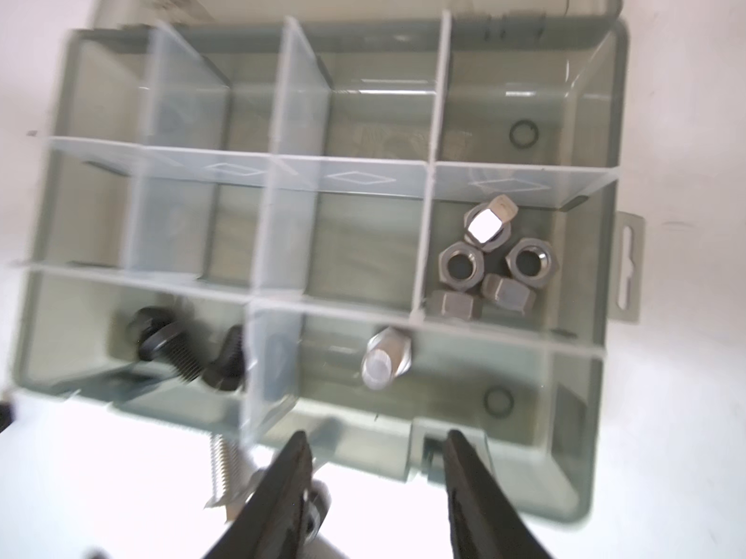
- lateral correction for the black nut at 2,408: left
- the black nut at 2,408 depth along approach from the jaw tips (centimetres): 10
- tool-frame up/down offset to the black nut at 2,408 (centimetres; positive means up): -10
